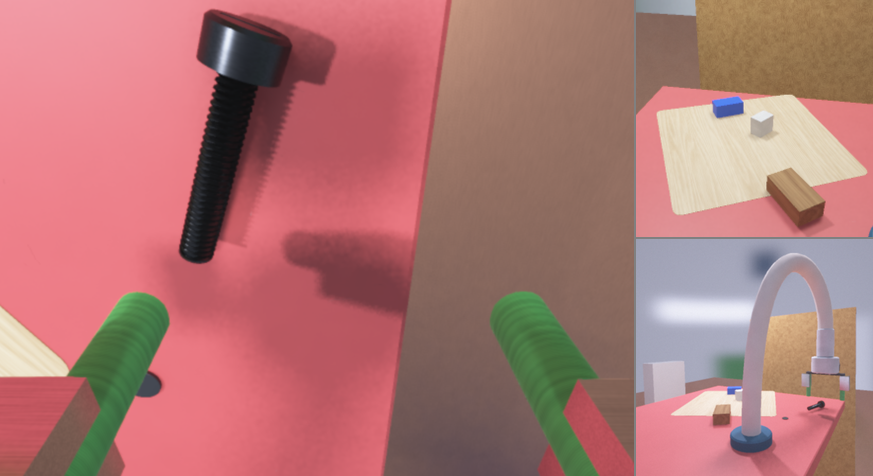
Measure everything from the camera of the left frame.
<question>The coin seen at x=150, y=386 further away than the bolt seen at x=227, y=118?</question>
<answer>Yes</answer>
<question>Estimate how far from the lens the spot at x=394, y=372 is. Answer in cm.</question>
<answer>About 18.1 centimeters</answer>
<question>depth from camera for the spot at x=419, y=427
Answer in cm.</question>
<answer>About 156.1 centimeters</answer>
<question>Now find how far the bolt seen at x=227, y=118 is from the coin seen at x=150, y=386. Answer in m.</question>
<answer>About 0.140 meters</answer>
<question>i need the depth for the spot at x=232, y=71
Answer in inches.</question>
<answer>About 3.8 inches</answer>
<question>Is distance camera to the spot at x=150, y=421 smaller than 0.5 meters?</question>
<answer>Yes</answer>
